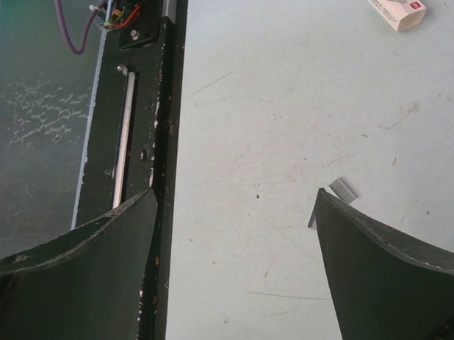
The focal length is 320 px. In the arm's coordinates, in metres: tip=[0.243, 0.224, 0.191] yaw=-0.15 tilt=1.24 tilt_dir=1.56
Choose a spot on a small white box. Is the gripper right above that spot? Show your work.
Small white box: at (394, 1)
Spot straight below the gripper: (305, 236)
Error right in the picture ≈ 0.112 m
Error up in the picture ≈ 0.224 m
Picture right, in the arm's axes = (cos(yaw), sin(yaw)) = (cos(-0.15), sin(-0.15)) = (0.989, -0.149)
Picture up, in the arm's axes = (-sin(yaw), cos(yaw)) = (0.149, 0.989)
Move = error right × picture right + error up × picture up = 0.112 × (0.989, -0.149) + 0.224 × (0.149, 0.989) = (0.144, 0.205) m
Goal = tip + move = (0.243, 0.224) + (0.144, 0.205) = (0.387, 0.429) m
Distance to move = √(0.144² + 0.205²) = 0.251 m
Lined up (within 0.02 m)? 0.251 ≥ 0.02, so no
